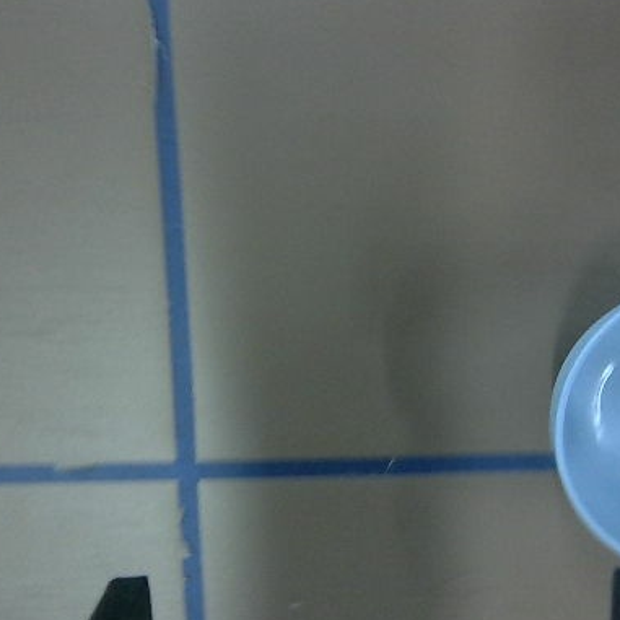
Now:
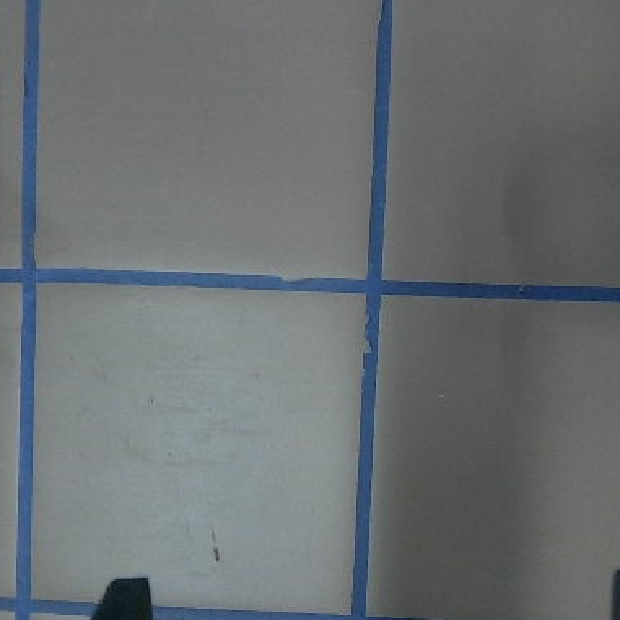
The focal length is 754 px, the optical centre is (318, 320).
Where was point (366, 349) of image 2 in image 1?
[186, 552]
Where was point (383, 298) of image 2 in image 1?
[202, 485]
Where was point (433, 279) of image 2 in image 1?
[266, 454]
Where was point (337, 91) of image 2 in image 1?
[110, 200]
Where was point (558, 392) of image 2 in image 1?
[446, 594]
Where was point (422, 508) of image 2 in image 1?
out of view
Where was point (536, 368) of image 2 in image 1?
[414, 565]
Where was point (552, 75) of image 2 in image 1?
[417, 164]
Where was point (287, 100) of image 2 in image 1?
[37, 214]
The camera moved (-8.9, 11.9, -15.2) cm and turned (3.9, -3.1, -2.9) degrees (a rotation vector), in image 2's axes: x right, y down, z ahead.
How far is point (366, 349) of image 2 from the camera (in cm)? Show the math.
In image 1: (186, 552)
Lens distortion: small
Without the rotation = (186, 552) rotated by (-3.9, 3.1, 2.9) degrees = (212, 601)
Shift in y = 601 - 349 = 252 px
Pixels from centre = 601 - 320 = 281 px
Depth = (focal length * move down - pixels from centre * move ahead) / shift = (754 * 11.9 - 281 * (-15.2)) / 252 = (8972.6 - (-4271.2)) / 252 = 13243.8 / 252 = 52.6 cm
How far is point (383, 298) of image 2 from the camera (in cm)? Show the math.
In image 1: (202, 485)
Lens distortion: small
Without the rotation = (202, 485) rotated by (-3.9, 3.1, 2.9) degrees = (232, 533)
Shift in y = 533 - 298 = 235 px
Pixels from centre = 533 - 320 = 213 px
Depth = (focal length * move down - pixels from centre * move ahead) / shift = (754 * 11.9 - 213 * (-15.2)) / 235 = (8972.6 - (-3237.6)) / 235 = 12210.2 / 235 = 52.0 cm
